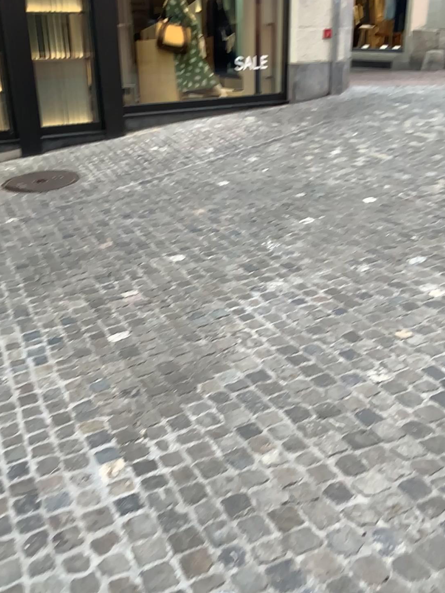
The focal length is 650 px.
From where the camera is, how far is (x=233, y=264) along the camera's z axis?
3.97 meters

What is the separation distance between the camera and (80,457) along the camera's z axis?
7.79ft

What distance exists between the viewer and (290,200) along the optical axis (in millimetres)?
4996

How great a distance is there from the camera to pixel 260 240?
432 cm

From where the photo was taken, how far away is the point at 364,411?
7.95ft

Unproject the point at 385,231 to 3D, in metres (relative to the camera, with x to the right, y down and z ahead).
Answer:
(1.06, -0.42, 4.20)

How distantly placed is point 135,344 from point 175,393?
1.73 feet

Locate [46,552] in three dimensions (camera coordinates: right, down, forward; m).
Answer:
(-0.53, 0.77, 1.95)

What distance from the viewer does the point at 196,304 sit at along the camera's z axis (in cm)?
350

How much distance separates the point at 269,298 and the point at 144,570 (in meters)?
1.86

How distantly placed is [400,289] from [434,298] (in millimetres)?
204

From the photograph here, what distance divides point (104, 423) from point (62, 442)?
0.18m

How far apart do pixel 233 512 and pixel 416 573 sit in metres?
0.58

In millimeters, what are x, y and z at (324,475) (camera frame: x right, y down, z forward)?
(339, 594, 2123)

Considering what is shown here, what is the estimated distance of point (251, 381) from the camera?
8.93 ft

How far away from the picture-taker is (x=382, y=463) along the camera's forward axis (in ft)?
7.02

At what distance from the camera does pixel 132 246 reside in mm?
4516

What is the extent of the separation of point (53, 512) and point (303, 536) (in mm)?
820
